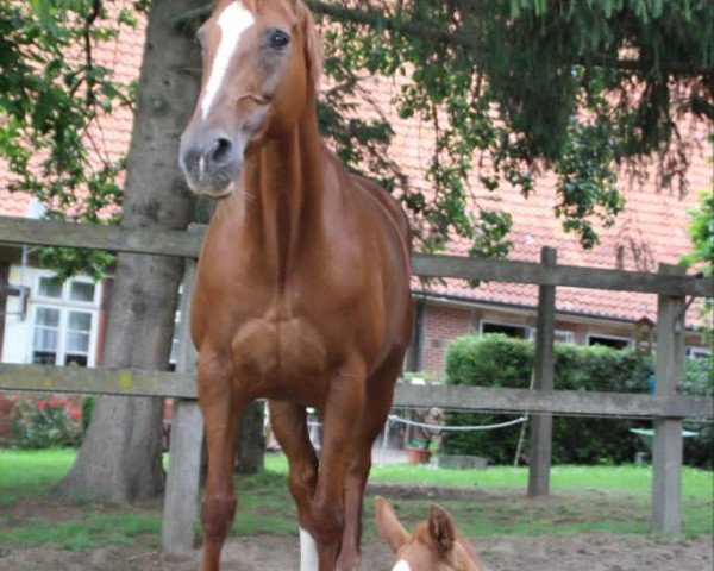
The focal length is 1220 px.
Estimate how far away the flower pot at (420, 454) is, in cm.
2029.7
